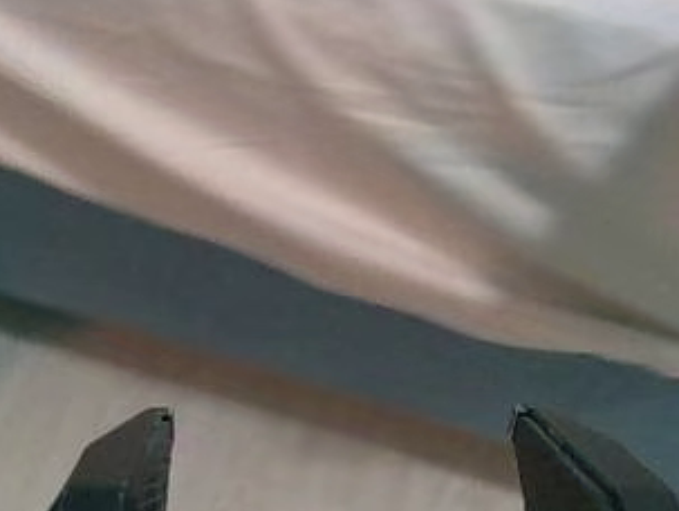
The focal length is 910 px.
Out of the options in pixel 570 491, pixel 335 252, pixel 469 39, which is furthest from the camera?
pixel 335 252

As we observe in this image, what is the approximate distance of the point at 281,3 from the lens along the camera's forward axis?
1.288 feet

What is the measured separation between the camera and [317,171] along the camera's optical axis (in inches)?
17.28

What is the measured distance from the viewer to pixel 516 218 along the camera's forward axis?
0.437 meters

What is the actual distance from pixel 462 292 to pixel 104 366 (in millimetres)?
424

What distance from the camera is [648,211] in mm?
419

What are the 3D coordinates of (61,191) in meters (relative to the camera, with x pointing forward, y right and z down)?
(0.534, -0.165, -0.038)

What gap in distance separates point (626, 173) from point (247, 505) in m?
0.448

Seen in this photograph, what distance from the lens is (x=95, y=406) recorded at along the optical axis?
2.512 feet

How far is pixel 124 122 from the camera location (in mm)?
441

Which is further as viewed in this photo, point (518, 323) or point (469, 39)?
point (518, 323)

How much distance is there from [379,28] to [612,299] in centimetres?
17.8

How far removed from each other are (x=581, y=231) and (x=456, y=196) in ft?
0.196

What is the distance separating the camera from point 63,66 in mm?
436

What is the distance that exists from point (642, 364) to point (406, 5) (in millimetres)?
230

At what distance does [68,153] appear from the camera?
1.551 feet

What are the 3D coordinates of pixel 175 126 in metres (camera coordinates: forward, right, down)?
(0.438, -0.079, -0.062)

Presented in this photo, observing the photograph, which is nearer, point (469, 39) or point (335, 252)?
point (469, 39)

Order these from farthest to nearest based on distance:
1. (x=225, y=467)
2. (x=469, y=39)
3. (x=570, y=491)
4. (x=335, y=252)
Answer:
(x=225, y=467), (x=335, y=252), (x=469, y=39), (x=570, y=491)

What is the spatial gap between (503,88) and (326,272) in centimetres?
14.3

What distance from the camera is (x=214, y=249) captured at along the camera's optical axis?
1.788 feet

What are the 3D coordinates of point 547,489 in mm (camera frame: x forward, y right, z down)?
(101, 23, 26)

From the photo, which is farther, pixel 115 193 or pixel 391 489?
pixel 391 489
